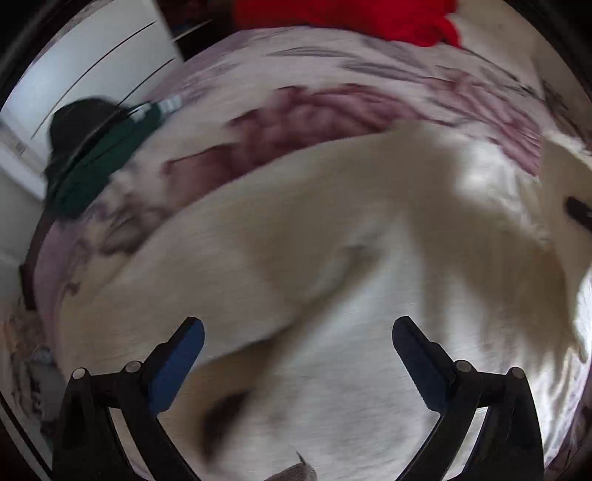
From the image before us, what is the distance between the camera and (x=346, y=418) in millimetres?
157

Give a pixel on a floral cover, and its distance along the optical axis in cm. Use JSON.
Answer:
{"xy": [333, 74], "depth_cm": 36.2}

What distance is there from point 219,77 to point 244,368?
57.2 centimetres

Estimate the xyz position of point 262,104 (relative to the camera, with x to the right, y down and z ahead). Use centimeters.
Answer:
(-6.2, -24.8, 33.4)

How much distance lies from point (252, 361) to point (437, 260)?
20.3 centimetres

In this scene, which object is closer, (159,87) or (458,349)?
(458,349)

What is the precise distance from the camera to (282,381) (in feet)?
0.562

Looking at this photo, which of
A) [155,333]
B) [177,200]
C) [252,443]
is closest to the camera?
[252,443]

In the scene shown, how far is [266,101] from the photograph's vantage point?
33.6cm

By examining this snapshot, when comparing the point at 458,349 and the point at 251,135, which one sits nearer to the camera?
the point at 458,349

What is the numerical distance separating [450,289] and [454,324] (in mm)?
36

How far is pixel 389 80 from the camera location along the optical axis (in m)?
0.355

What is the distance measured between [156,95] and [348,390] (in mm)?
731

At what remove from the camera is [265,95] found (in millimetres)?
345

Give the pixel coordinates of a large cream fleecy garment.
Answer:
[333, 259]

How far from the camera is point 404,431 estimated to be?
14.6 centimetres

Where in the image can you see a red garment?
(352, 18)

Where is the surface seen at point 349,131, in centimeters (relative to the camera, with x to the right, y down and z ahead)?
(7.3, -16.9, 29.3)

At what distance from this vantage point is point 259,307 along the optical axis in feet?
0.652

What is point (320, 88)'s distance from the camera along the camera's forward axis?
0.340m
